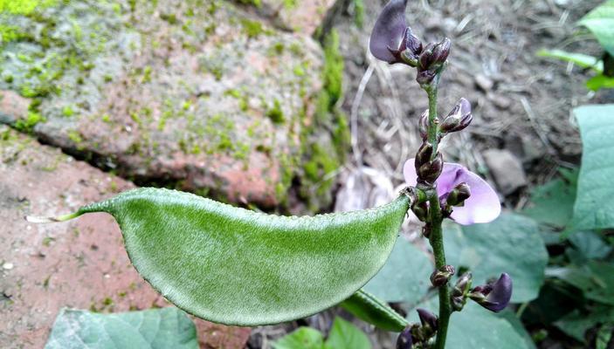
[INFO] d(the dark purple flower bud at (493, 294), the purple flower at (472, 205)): 1.6 centimetres
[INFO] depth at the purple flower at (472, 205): 13.9 centimetres
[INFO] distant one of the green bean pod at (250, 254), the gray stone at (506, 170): the gray stone
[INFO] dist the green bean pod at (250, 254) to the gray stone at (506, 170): 17.2 centimetres
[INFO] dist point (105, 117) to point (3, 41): 3.1 centimetres
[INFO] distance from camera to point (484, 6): 34.6 centimetres
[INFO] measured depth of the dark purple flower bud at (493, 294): 14.0 centimetres
